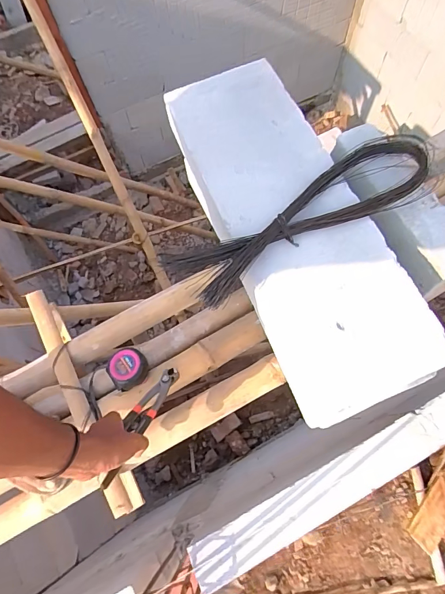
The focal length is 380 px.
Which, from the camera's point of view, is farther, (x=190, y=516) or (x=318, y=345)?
(x=190, y=516)

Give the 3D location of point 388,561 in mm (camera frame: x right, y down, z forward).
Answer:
(1006, 1604, 2288)

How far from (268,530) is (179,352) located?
1.179ft

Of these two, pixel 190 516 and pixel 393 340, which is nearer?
pixel 393 340

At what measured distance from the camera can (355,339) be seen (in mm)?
509

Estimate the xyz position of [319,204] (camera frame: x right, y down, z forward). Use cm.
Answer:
(14.5, -13.9, 56.4)

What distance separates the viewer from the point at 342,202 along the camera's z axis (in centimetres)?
56.6

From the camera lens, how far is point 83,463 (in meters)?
0.484

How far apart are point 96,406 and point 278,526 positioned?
1.298 ft

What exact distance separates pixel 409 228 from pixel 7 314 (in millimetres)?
1221

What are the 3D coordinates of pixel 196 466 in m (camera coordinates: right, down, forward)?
(-0.187, 1.209, 2.685)

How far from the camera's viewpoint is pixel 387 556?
90.24 inches

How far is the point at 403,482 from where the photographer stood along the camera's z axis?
7.801 feet

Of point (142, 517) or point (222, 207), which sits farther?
point (142, 517)

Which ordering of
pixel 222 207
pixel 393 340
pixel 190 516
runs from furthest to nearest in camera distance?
pixel 190 516, pixel 222 207, pixel 393 340

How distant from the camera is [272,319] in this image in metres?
0.555

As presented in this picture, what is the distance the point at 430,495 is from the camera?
2259 millimetres

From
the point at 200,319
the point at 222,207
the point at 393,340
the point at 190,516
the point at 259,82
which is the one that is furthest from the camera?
the point at 190,516

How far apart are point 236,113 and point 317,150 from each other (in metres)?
0.163

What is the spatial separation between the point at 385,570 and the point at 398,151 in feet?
8.610

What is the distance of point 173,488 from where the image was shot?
262.6 centimetres

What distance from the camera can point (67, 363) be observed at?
29.67 inches

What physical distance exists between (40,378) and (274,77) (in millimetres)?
714
